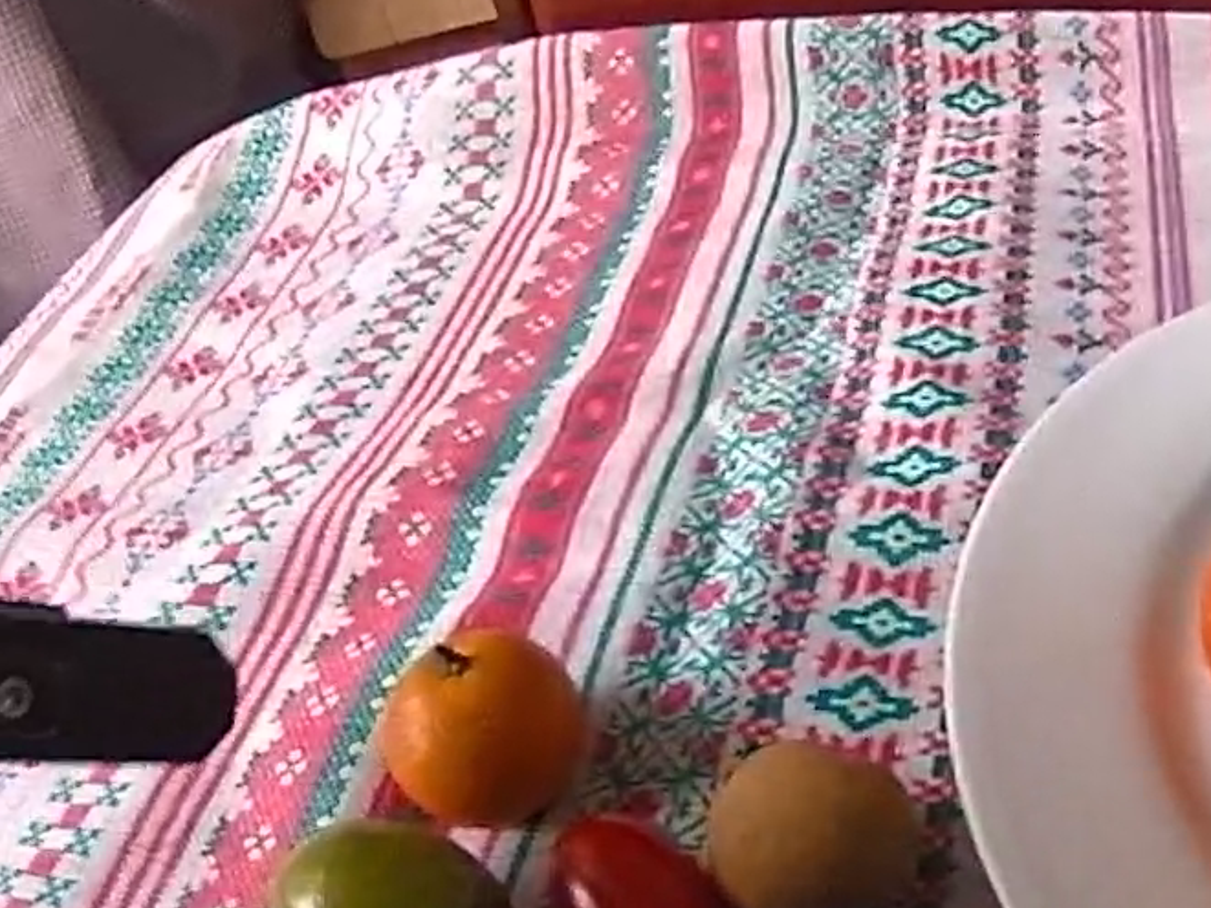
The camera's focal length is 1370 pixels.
Question: To drop the round green fruit located at column 381, row 897 out of the shot soonest, which way should the camera pan, left or right?
Answer: right

Question: To shove the tan-brown round fruit located at column 812, row 833 toward the middle of the image, which side of it do you press on, right or left?
Answer: right

Question: Which direction, left or right as seen in the image, should the loose orange mandarin located at column 486, row 724 be nudged to get it closer to the tan-brown round fruit located at column 812, row 833?
Answer: right

Question: Which image direction, right or left, takes a centred tool away from the round green fruit located at column 381, row 897?
Answer: right

